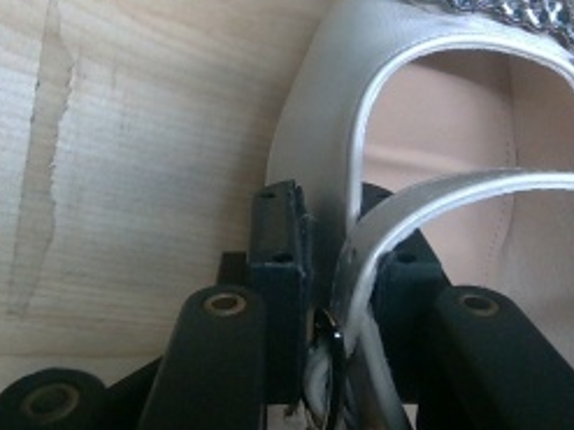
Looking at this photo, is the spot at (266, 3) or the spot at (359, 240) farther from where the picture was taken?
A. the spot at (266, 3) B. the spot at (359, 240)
A. the spot at (266, 3)
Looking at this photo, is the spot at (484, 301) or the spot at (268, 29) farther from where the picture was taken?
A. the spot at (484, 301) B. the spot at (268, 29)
B. the spot at (268, 29)
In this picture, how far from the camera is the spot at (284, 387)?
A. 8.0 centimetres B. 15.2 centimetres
A. 8.0 centimetres
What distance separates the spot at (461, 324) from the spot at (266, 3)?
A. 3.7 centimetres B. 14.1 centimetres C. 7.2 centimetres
B. 14.1 centimetres
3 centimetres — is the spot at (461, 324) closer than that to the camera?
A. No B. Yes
A. No
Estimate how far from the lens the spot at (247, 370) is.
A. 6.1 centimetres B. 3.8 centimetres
A. 6.1 centimetres
